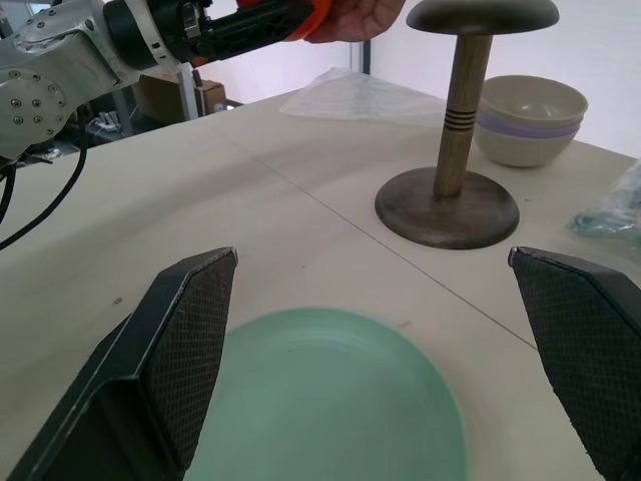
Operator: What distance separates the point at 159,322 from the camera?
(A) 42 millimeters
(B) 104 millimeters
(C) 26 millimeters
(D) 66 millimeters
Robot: (D) 66 millimeters
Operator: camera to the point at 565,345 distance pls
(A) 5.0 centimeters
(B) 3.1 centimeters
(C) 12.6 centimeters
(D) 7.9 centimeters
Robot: (D) 7.9 centimeters
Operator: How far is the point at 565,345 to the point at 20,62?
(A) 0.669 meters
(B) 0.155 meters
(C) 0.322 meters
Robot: (C) 0.322 meters
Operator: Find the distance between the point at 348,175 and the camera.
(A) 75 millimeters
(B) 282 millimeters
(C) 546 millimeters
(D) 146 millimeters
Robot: (C) 546 millimeters
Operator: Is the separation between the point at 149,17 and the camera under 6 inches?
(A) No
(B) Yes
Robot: (A) No
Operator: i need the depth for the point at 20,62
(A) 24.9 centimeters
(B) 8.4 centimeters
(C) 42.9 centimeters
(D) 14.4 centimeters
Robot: (A) 24.9 centimeters
